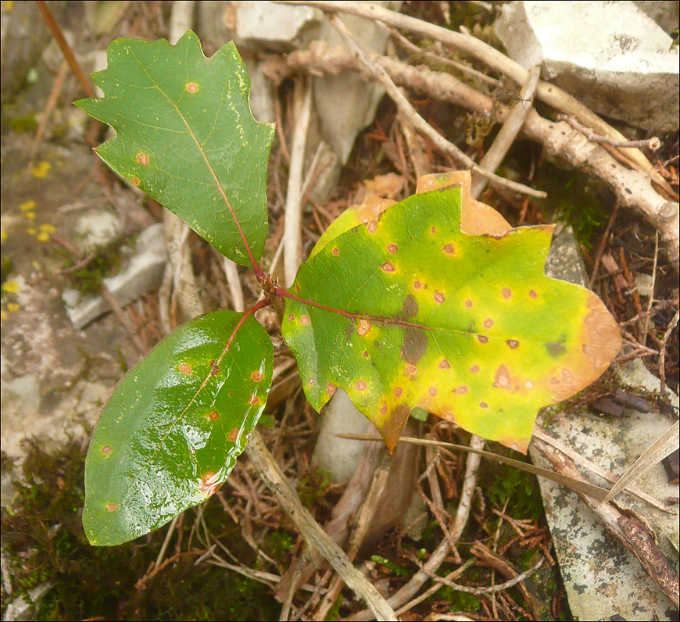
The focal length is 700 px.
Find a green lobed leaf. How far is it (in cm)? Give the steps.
Position in the image: (444, 323)
Edge pixels: (287, 299), (617, 348)
Span in pixels = √((617 - 287)² + (348 - 299)²) = 334 px
Physical span ≈ 5.9 cm
Depth = focal length · physical span / span in pixels = 700 · 5.9 / 334 = 12.4 cm
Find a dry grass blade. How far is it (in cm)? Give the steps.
Position in the image: (505, 460)
Edge pixels: (338, 434), (608, 491)
Span in pixels = √((608 - 338)² + (491 - 434)²) = 276 px
Physical span ≈ 5.7 cm
Depth = focal length · physical span / span in pixels = 700 · 5.7 / 276 = 14.5 cm
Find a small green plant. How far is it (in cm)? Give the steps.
Position in the image: (339, 305)
Edge pixels: (101, 157), (605, 368)
Span in pixels = √((605 - 101)² + (368 - 157)²) = 546 px
Physical span ≈ 9.9 cm
Depth = focal length · physical span / span in pixels = 700 · 9.9 / 546 = 12.7 cm
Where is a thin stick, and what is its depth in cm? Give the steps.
Position in the image: (419, 119)
Edge pixels: (328, 19), (544, 198)
Span in pixels = √((544 - 328)² + (198 - 19)²) = 281 px
Physical span ≈ 6.7 cm
Depth = focal length · physical span / span in pixels = 700 · 6.7 / 281 = 16.7 cm
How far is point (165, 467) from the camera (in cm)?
12.2
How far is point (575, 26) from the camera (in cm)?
16.7
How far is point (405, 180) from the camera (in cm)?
17.9
